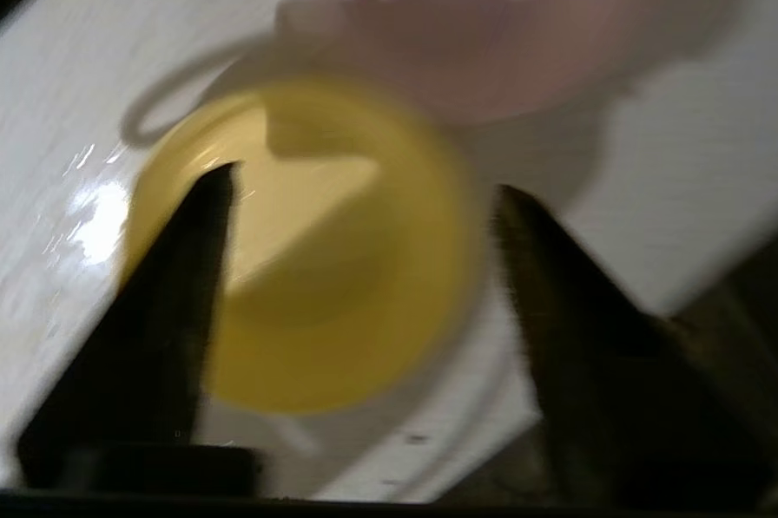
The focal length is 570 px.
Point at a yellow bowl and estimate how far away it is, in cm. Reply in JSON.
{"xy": [355, 221], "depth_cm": 23.0}
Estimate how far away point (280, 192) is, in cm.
22.7
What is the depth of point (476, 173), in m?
0.243
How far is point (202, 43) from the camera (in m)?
0.207
